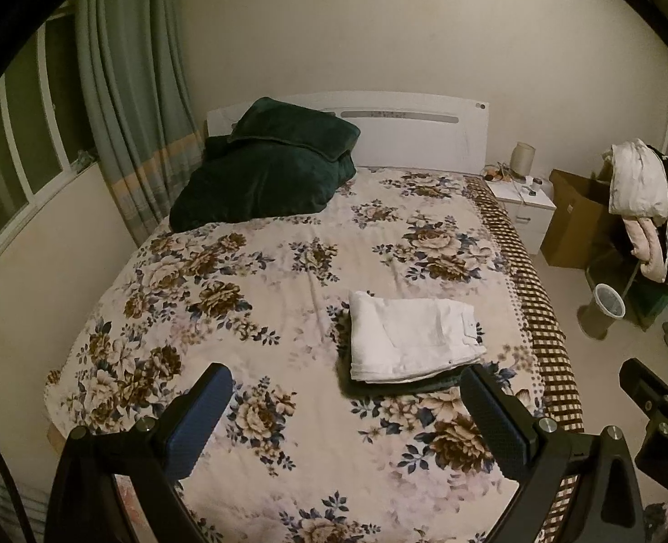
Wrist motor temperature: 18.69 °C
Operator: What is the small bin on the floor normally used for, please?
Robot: Holding trash
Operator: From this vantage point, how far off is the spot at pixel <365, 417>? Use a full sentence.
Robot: From the viewpoint of this photo, the spot at pixel <365, 417> is 54.3 cm away.
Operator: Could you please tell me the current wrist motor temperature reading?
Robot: 18.69 °C
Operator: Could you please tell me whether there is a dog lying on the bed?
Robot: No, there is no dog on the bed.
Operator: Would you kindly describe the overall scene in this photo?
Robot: This is a bedroom with a large bed covered in a floral bedspread, with dark green bedding piled near the white headboard and folded fabric on top. A curtain hangs beside a window on the left, while a white nightstand, a cardboard box and a small bin are on the right. Dark gripper parts are visible along the bottom and right edges.
